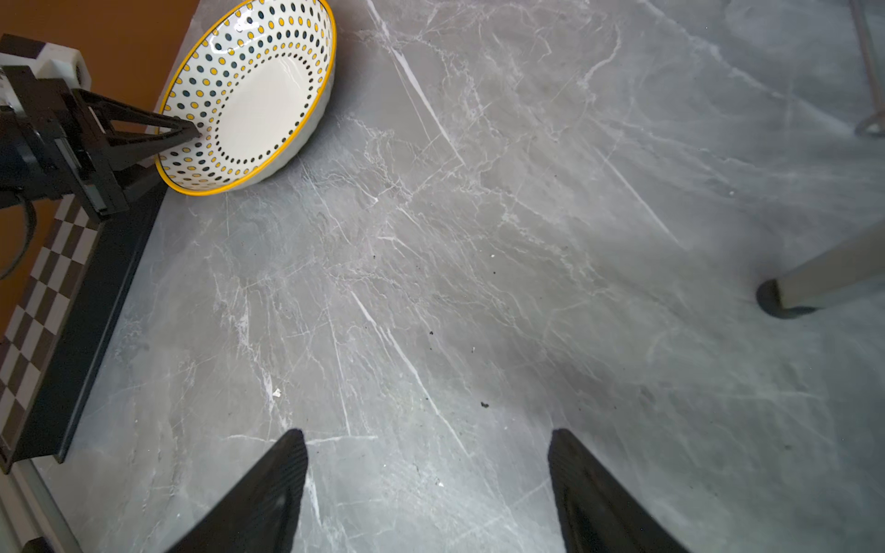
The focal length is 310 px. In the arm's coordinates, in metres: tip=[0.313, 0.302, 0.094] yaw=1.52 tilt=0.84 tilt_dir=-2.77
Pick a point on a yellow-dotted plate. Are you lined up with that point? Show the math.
Yellow-dotted plate: at (250, 87)
Spot straight below the gripper: (497, 414)
Gap right in the image ≈ -0.239 m
Gap up in the image ≈ 0.279 m
Image right, in the arm's axes = (cos(yaw), sin(yaw)) = (cos(1.52), sin(1.52)) = (0.051, 0.999)
Image up, in the arm's axes = (-sin(yaw), cos(yaw)) = (-0.999, 0.051)
Move = gap right * image right + gap up * image up = -0.239 * (0.051, 0.999) + 0.279 * (-0.999, 0.051) = (-0.291, -0.225) m
Target = tip + move = (0.313, 0.302) + (-0.291, -0.225) = (0.022, 0.077) m
Length of the move = sqrt((-0.291)^2 + (-0.225)^2) = 0.368 m
Lined up (within 0.02 m)? 0.368 >= 0.02, so no
